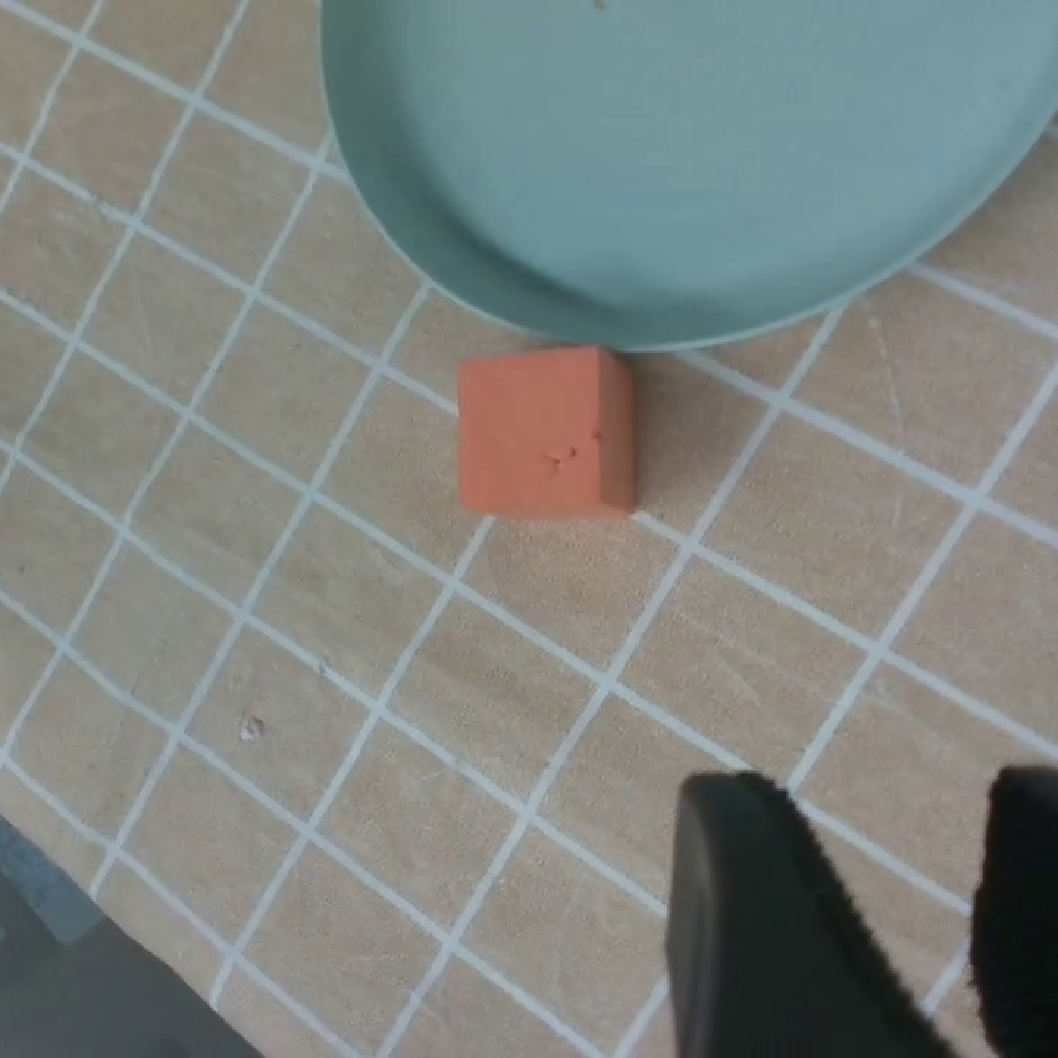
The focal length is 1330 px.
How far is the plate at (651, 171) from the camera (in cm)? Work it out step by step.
Real size ≈ 15.6 cm
Edges: (350, 174), (1008, 174)
Apparent size = 1008 - 350 = 658 px
Depth = focal length * real size / apparent size = 1330 * 15.6 / 658 = 31.5 cm
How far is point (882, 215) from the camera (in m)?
0.310
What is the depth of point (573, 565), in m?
0.337
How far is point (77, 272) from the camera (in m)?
0.408
